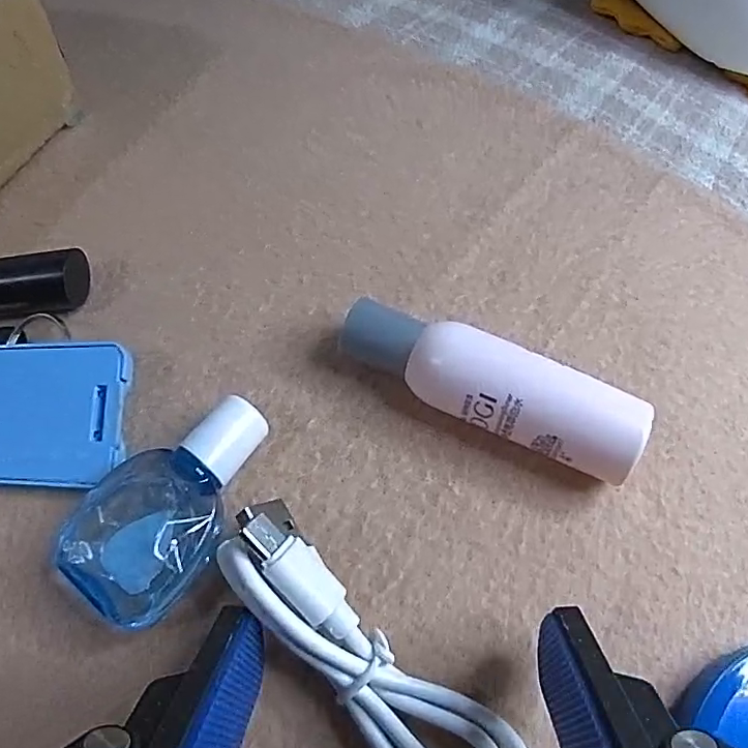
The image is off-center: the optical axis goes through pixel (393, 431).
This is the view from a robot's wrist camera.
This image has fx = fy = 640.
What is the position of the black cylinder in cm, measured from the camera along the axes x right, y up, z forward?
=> -10.6, 4.7, 14.7
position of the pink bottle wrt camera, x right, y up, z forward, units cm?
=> 2.4, 1.2, 13.3
